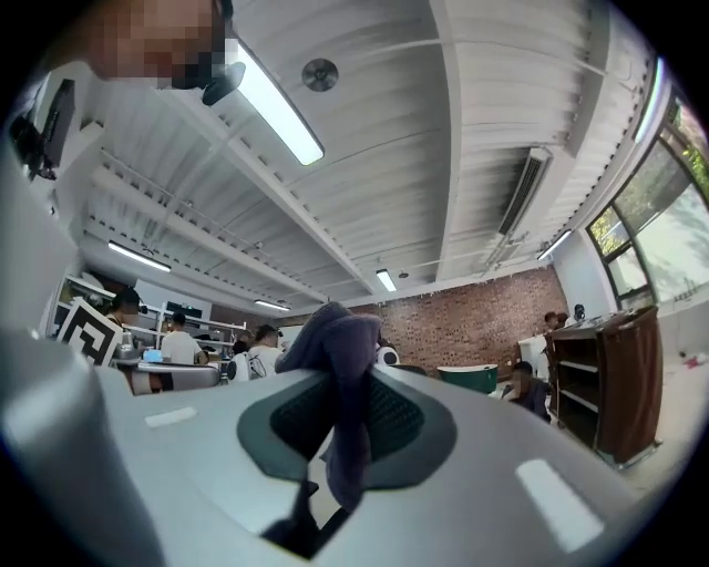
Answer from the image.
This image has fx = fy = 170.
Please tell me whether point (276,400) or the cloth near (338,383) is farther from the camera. the cloth near (338,383)
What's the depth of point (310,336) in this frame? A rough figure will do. 10 cm
